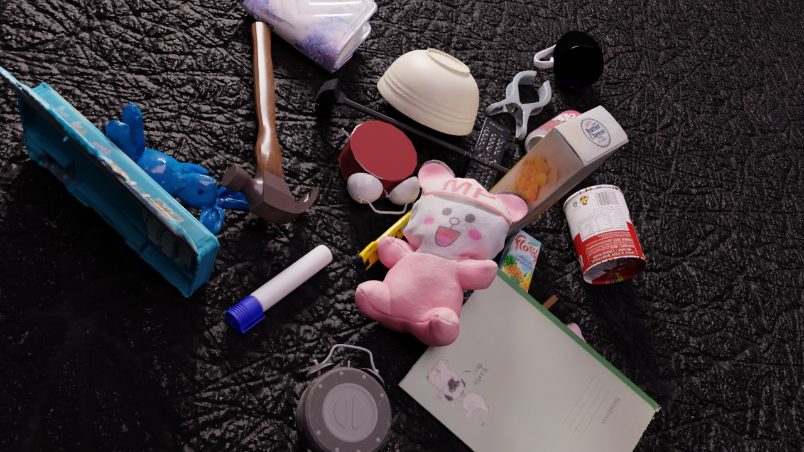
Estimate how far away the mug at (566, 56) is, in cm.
105.0
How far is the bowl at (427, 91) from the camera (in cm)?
80.8
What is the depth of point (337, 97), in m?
0.771
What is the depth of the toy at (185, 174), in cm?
59.3
